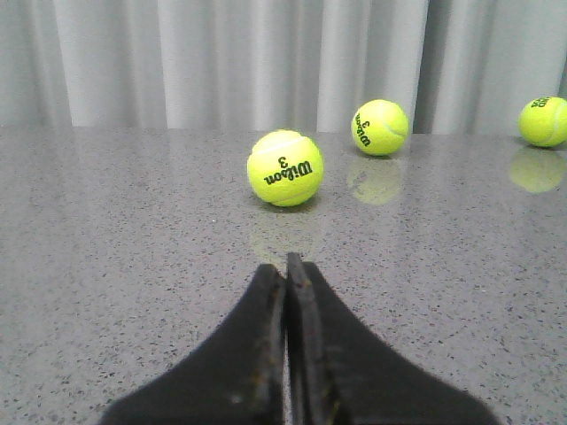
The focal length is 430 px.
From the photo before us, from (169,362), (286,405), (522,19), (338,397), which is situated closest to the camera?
(338,397)

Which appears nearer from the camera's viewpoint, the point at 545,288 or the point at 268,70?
the point at 545,288

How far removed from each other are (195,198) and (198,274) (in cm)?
14.1

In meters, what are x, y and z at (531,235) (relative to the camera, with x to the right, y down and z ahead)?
(0.197, 0.034, 0.350)

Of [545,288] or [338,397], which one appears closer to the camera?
[338,397]

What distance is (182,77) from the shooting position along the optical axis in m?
0.655

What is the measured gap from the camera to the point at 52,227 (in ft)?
1.218

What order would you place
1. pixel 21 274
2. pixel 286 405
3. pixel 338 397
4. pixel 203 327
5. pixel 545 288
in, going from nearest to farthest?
1. pixel 338 397
2. pixel 286 405
3. pixel 203 327
4. pixel 545 288
5. pixel 21 274

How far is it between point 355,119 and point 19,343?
1.378 ft

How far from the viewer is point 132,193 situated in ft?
1.453

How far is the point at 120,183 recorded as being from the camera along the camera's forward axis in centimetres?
47.1

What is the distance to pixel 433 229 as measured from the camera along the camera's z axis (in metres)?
0.362

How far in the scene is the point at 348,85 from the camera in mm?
652

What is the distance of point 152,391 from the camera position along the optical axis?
0.061 m

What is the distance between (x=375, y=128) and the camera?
1.701 ft

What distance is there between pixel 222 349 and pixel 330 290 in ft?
0.112

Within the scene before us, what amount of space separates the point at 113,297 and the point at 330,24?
0.488 metres

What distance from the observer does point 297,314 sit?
101 millimetres

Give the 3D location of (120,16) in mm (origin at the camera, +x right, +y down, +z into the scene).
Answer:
(-241, -259, 642)

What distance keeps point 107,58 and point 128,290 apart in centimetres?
49.0

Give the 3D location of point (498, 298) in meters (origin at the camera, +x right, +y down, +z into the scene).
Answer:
(0.133, 0.066, 0.272)

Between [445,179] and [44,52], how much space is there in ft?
1.980

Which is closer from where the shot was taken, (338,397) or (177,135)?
(338,397)
